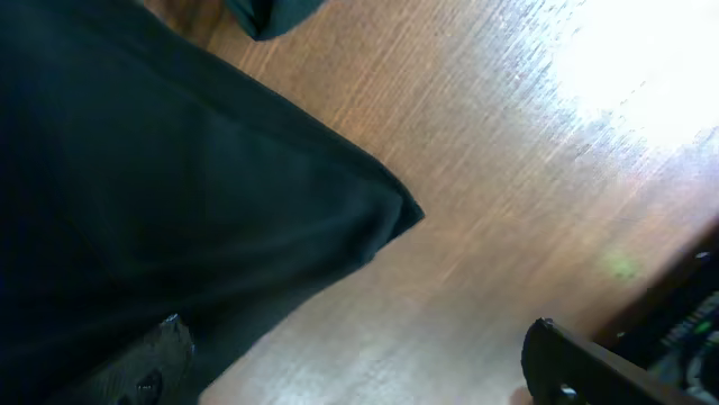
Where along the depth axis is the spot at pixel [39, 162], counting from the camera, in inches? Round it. 7 inches
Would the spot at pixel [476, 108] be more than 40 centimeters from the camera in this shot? No
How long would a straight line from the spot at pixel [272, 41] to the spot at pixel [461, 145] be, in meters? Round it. 0.11 meters
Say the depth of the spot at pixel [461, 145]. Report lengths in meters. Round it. 0.20 meters
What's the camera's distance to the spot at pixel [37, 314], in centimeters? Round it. 22 centimeters
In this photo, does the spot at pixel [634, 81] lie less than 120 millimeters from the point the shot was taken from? No
